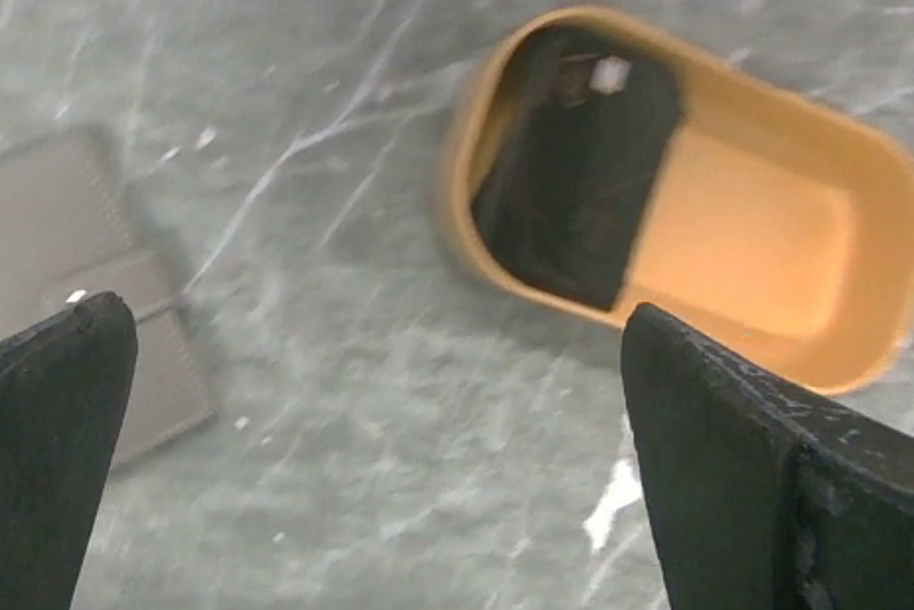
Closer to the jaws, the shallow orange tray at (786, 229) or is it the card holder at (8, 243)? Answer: card holder
